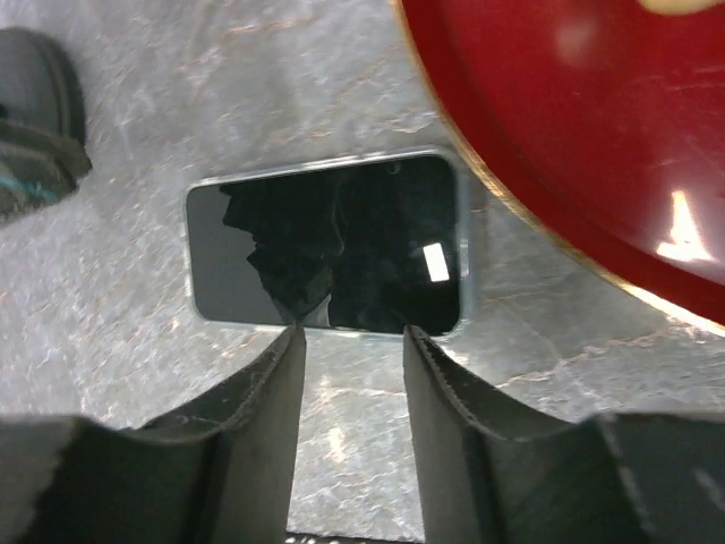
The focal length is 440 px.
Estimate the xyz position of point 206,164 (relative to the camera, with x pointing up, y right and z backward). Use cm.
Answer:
(5.6, -8.0, -23.0)

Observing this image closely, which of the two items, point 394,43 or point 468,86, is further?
point 394,43

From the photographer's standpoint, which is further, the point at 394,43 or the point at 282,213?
the point at 282,213

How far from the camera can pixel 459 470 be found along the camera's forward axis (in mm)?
66

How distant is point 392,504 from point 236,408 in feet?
0.496

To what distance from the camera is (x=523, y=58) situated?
0.491 feet

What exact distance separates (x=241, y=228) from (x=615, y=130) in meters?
0.158

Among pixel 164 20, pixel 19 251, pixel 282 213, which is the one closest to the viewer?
pixel 282 213

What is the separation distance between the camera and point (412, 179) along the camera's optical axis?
168 millimetres

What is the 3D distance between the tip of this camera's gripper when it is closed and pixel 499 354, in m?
0.060

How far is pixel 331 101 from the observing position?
191 millimetres

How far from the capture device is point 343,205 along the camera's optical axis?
7.21 inches

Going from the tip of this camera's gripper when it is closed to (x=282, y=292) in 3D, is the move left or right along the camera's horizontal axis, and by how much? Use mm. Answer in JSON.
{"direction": "left", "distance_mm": 34}

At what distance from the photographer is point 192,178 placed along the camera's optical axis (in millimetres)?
236

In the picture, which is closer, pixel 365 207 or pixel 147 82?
pixel 365 207

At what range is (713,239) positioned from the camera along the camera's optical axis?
0.429ft

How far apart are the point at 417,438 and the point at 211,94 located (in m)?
0.194

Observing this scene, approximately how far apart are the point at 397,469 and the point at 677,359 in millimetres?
120

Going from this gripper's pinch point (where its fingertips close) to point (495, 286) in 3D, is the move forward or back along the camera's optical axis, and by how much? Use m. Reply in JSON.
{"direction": "forward", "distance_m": 0.019}

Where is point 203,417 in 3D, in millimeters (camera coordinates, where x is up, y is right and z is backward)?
(-25, -27, -75)

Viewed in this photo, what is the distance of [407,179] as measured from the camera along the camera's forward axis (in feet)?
0.553

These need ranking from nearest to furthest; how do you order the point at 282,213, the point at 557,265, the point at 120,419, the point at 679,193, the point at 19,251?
1. the point at 679,193
2. the point at 557,265
3. the point at 282,213
4. the point at 120,419
5. the point at 19,251

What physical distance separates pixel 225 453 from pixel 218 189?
0.585ft

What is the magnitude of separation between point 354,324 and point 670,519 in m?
0.161

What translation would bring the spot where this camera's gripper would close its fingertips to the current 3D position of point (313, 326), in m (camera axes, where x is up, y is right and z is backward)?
(-0.003, -0.019, -0.050)

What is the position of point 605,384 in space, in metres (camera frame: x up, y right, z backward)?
(-0.039, 0.086, -0.154)

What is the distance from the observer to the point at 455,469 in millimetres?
68
